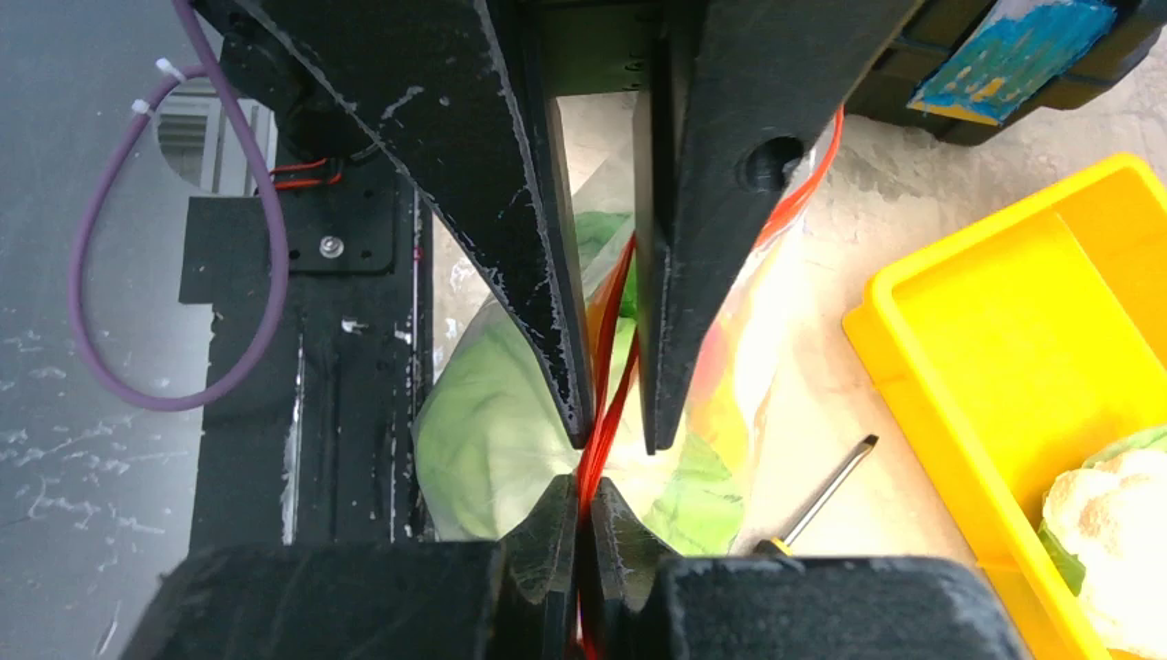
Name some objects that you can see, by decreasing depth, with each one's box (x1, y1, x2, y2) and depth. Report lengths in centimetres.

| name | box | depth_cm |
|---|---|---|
| yellow plastic bin | [844, 155, 1167, 660] | 42.4 |
| white cauliflower | [1040, 448, 1167, 660] | 32.9 |

